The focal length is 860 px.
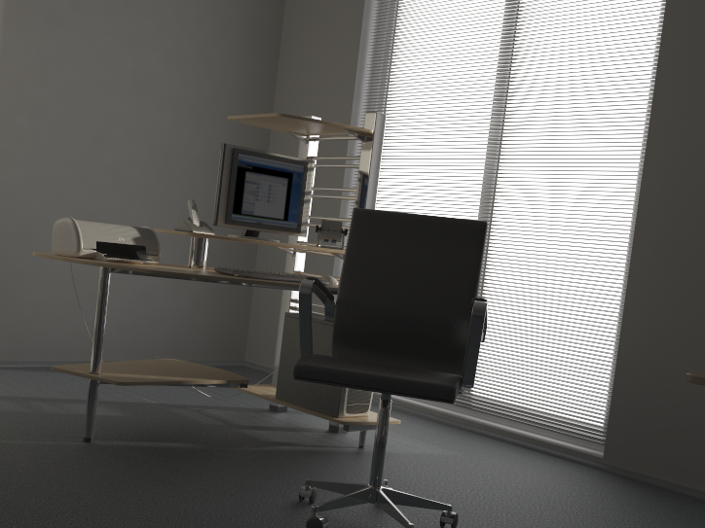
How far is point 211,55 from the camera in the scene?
5699 millimetres

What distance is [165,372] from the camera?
11.9 ft

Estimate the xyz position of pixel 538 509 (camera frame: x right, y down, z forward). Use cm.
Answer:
(70, 93, 327)

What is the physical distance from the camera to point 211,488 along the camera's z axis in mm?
2987

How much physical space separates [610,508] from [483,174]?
7.04ft

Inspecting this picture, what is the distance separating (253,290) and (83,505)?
3520 millimetres

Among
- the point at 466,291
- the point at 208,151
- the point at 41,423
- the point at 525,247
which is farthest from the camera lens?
the point at 208,151

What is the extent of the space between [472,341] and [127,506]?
1.20 m

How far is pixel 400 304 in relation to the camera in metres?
3.01

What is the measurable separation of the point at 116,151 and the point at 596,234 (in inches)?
113

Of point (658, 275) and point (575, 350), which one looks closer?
point (658, 275)

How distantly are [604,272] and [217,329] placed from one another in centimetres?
274

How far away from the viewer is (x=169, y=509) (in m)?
2.70

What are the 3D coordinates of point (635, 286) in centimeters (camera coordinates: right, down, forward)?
(131, 11, 409)

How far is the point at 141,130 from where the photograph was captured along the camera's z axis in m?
5.38

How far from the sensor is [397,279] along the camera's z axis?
9.97 ft

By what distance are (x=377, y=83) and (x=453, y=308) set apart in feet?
9.36

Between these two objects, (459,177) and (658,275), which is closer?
(658,275)

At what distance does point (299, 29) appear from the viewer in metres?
5.96

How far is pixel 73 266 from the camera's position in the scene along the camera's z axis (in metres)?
5.13

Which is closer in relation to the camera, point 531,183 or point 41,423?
point 41,423

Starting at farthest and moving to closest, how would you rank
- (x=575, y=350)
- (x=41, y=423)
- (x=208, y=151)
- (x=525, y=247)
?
(x=208, y=151)
(x=525, y=247)
(x=575, y=350)
(x=41, y=423)

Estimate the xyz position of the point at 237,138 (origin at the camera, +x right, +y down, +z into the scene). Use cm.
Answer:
(-79, -86, 590)
